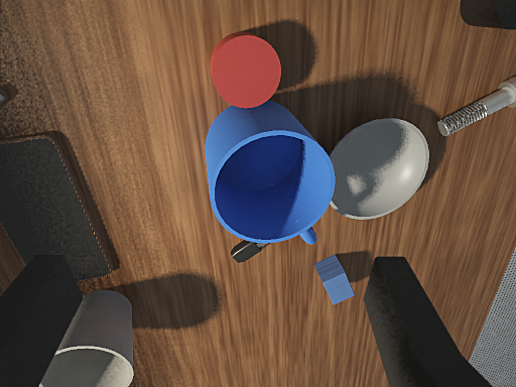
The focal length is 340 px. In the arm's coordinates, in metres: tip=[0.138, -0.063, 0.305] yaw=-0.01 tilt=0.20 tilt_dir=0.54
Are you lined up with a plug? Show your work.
Plug: pixel (246, 250)
Spot straight below the gripper: (200, 93)
Offset right in the image ≈ 0.033 m
Offset up in the image ≈ -0.153 m
Image right, in the arm's axes = (cos(yaw), sin(yaw)) = (cos(-0.01), sin(-0.01)) = (1.000, -0.010)
Image up, in the arm's axes = (-sin(yaw), cos(yaw)) = (0.010, 1.000)
Move = offset right × image right + offset up × image up = 0.033 × (1.000, -0.010) + (-0.153) × (0.010, 1.000) = (0.031, -0.153) m
Target = tip + move = (0.138, -0.063) + (0.031, -0.153) = (0.169, -0.216) m
Length of the move = √(0.031² + (-0.153)²) = 0.156 m
Lined up (within 0.02 m)? 0.156 ≥ 0.02, so no
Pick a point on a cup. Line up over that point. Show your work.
Cup: pixel (99, 332)
Spot straight below the gripper: (200, 93)
Offset right in the image ≈ -0.103 m
Offset up in the image ≈ -0.186 m
Image right, in the arm's axes = (cos(yaw), sin(yaw)) = (cos(-0.01), sin(-0.01)) = (1.000, -0.010)
Image up, in the arm's axes = (-sin(yaw), cos(yaw)) = (0.010, 1.000)
Move = offset right × image right + offset up × image up = -0.103 × (1.000, -0.010) + (-0.186) × (0.010, 1.000) = (-0.105, -0.185) m
Target = tip + move = (0.138, -0.063) + (-0.105, -0.185) = (0.033, -0.248) m
Length of the move = √((-0.105)² + (-0.185)²) = 0.213 m
Lined up already (within 0.02 m)? 0.213 ≥ 0.02, so no
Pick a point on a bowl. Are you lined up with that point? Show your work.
Bowl: pixel (378, 167)
Spot straight below the gripper: (200, 93)
Offset right in the image ≈ 0.163 m
Offset up in the image ≈ -0.075 m
Image right, in the arm's axes = (cos(yaw), sin(yaw)) = (cos(-0.01), sin(-0.01)) = (1.000, -0.010)
Image up, in the arm's axes = (-sin(yaw), cos(yaw)) = (0.010, 1.000)
Move = offset right × image right + offset up × image up = 0.163 × (1.000, -0.010) + (-0.075) × (0.010, 1.000) = (0.162, -0.077) m
Target = tip + move = (0.138, -0.063) + (0.162, -0.077) = (0.300, -0.140) m
Length of the move = √(0.162² + (-0.077)²) = 0.179 m
Lined up (within 0.02 m)? 0.179 ≥ 0.02, so no
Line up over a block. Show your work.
Block: pixel (334, 279)
Spot straight below the gripper: (200, 93)
Offset right in the image ≈ 0.121 m
Offset up in the image ≈ -0.188 m
Image right, in the arm's axes = (cos(yaw), sin(yaw)) = (cos(-0.01), sin(-0.01)) = (1.000, -0.010)
Image up, in the arm's axes = (-sin(yaw), cos(yaw)) = (0.010, 1.000)
Move = offset right × image right + offset up × image up = 0.121 × (1.000, -0.010) + (-0.188) × (0.010, 1.000) = (0.119, -0.189) m
Target = tip + move = (0.138, -0.063) + (0.119, -0.189) = (0.257, -0.252) m
Length of the move = √(0.119² + (-0.189)²) = 0.223 m
Lined up already (within 0.02 m)? 0.223 ≥ 0.02, so no
